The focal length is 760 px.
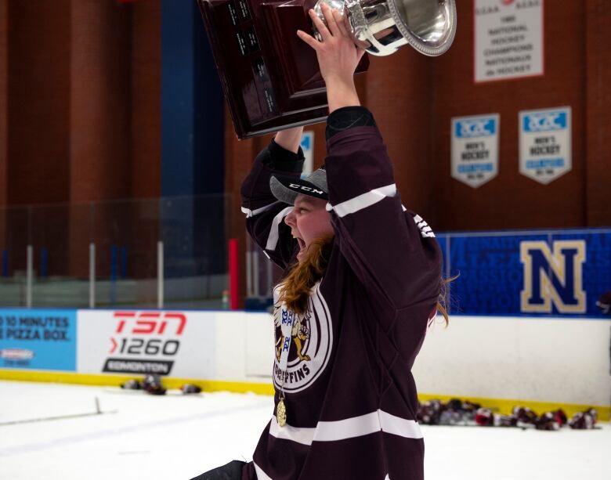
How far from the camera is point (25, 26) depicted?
15555 millimetres

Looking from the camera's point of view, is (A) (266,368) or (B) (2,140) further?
(B) (2,140)

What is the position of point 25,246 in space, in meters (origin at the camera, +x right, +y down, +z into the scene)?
(-4.00, 0.09, 10.79)

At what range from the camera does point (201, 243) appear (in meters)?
9.86

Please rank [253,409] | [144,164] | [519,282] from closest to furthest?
1. [253,409]
2. [519,282]
3. [144,164]

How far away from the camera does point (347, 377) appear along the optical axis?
4.84 feet

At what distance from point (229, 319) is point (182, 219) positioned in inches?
93.3

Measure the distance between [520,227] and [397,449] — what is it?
10.3m

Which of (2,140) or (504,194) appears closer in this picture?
(504,194)

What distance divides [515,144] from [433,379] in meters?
5.60

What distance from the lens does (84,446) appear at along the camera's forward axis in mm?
5098

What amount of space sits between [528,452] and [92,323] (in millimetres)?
5478

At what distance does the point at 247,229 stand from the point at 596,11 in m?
10.1

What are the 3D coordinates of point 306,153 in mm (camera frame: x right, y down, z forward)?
(19, -1408, 12352)

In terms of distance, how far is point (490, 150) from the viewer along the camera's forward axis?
11.4 m

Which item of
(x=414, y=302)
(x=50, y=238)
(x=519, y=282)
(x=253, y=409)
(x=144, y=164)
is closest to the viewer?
(x=414, y=302)

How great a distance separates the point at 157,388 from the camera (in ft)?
25.1

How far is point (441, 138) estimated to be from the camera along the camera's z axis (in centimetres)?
1195

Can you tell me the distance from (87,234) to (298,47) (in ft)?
30.6

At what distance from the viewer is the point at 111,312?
8609mm

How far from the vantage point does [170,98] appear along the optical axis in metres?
13.3

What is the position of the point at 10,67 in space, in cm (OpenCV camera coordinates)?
(-602, -352, 1541)

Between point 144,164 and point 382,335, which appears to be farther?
point 144,164
